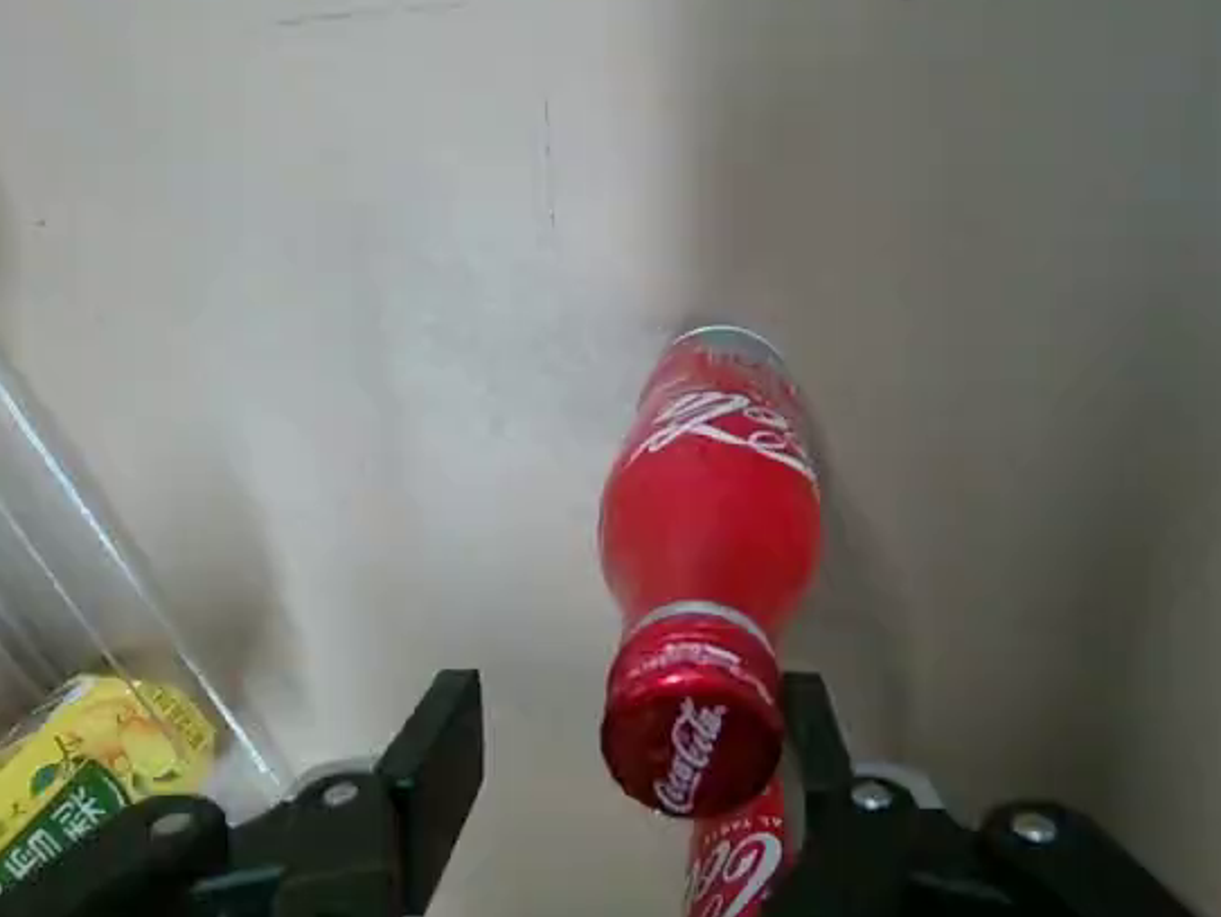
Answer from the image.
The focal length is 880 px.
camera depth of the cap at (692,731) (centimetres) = 13.1
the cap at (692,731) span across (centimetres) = 2.7
